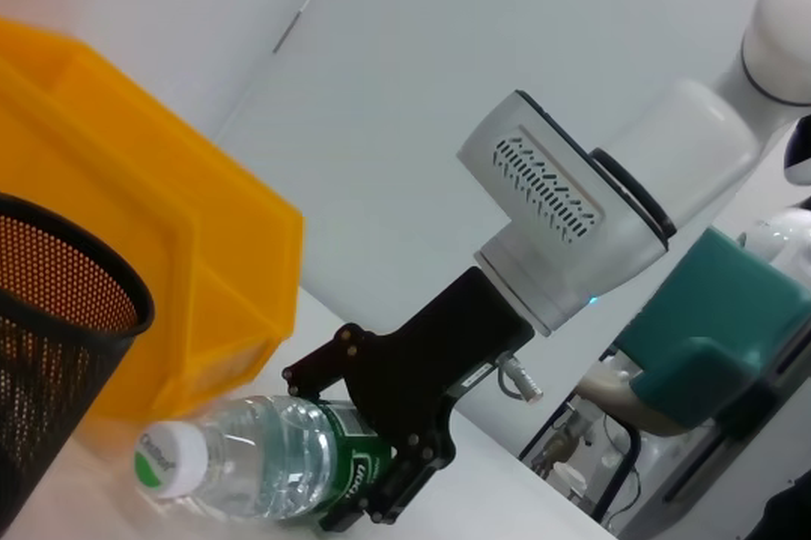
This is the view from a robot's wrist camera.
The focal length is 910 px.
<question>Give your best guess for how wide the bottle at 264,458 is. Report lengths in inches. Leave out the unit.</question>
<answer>2</answer>
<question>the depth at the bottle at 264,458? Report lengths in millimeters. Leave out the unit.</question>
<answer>425</answer>
